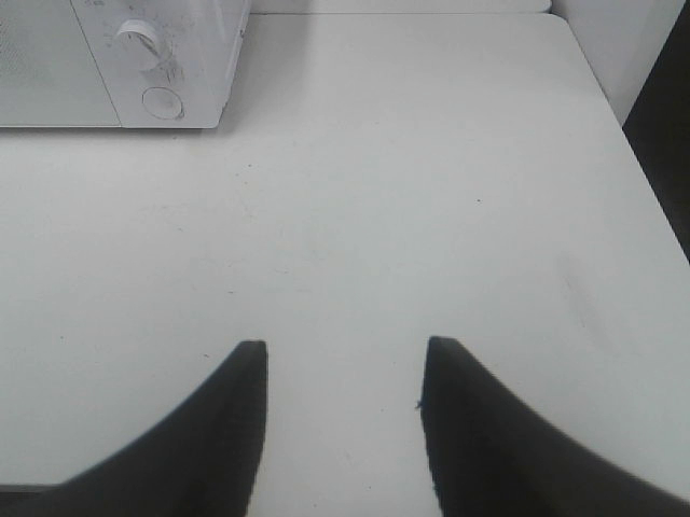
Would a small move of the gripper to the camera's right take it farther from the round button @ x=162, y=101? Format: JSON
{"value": "yes"}
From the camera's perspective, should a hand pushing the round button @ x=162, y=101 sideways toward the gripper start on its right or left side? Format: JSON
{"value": "left"}
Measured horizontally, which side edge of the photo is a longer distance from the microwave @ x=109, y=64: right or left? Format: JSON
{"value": "right"}
